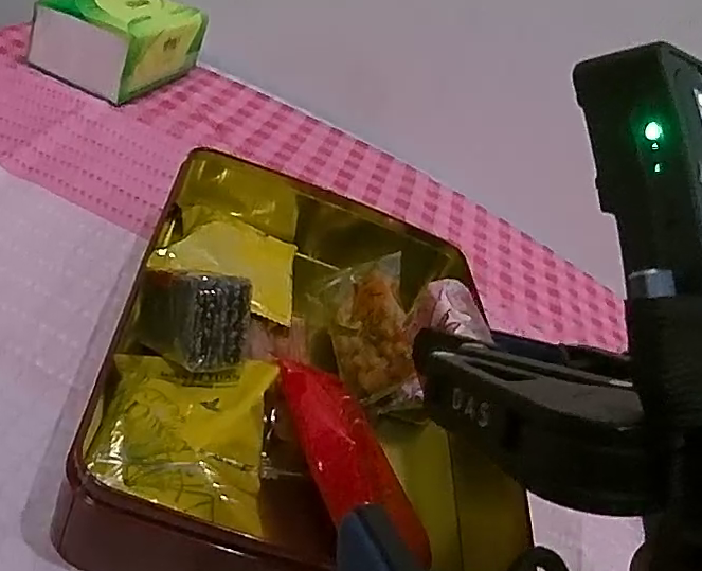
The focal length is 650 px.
How far away does the surface at 287,382 sit from the point where this was shot?
(1) 18 centimetres
(2) 26 centimetres
(3) 38 centimetres
Answer: 2
I want to know how far the surface at 686,515 is from the camera.
(1) 3 centimetres
(2) 6 centimetres
(3) 11 centimetres
Answer: 3
Is the camera closer to the surface at 144,469 than to the surface at 308,221?
(1) No
(2) Yes
Answer: 2
Estimate the distance between the camera and the surface at 82,103.
(1) 16 centimetres
(2) 22 centimetres
(3) 44 centimetres
(4) 31 centimetres
Answer: 3
Pick the nearer of the surface at 149,123 and the surface at 499,540.
(1) the surface at 149,123
(2) the surface at 499,540
Answer: 2
If I drew a straight line from the surface at 499,540 to the surface at 149,123, how long would it be?
(1) 55 centimetres
(2) 38 centimetres
Answer: 2
What's the length of the vector from the surface at 82,103 to the surface at 308,221?
(1) 12 centimetres
(2) 21 centimetres
Answer: 2
